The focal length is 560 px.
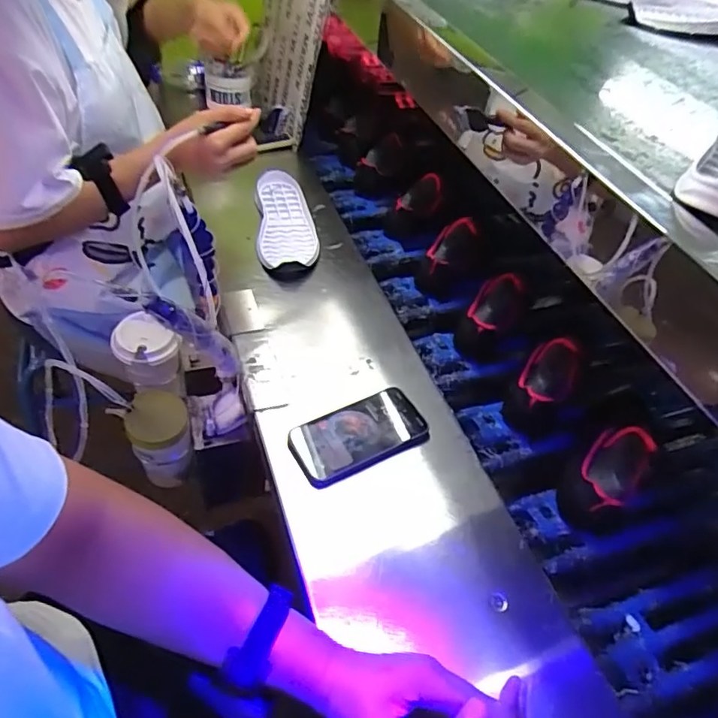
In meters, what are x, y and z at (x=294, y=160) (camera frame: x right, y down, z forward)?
(-0.140, -0.428, 1.199)

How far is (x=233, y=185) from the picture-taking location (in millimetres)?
1199

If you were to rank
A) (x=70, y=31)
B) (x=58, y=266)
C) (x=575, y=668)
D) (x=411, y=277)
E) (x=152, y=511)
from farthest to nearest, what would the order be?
(x=411, y=277)
(x=58, y=266)
(x=70, y=31)
(x=575, y=668)
(x=152, y=511)

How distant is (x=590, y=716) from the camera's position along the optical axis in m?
0.522

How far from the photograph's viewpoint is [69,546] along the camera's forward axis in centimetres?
42.1

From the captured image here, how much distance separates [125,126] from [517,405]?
27.22 inches

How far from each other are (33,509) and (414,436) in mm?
419

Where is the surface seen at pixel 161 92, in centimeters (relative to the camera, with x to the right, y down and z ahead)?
(-48.3, -65.3, 136.1)

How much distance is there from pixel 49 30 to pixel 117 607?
628mm

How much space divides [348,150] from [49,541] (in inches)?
42.84

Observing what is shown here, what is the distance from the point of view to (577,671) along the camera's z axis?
540 millimetres

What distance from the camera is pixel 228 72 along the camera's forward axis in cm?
130.8

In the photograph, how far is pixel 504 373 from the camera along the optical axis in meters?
0.831

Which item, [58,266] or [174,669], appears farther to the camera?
[58,266]

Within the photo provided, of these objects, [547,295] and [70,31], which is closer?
[70,31]

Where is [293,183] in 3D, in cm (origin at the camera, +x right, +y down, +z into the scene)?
(-12.4, -33.0, 104.5)

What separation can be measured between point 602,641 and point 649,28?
2.940 ft

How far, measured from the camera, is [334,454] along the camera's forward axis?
652 mm

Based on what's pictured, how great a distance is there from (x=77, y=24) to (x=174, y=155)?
0.204 metres

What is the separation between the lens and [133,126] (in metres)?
0.818

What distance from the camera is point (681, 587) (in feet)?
2.094

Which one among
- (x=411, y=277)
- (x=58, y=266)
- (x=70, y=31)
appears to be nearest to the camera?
(x=70, y=31)

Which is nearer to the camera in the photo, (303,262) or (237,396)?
(237,396)
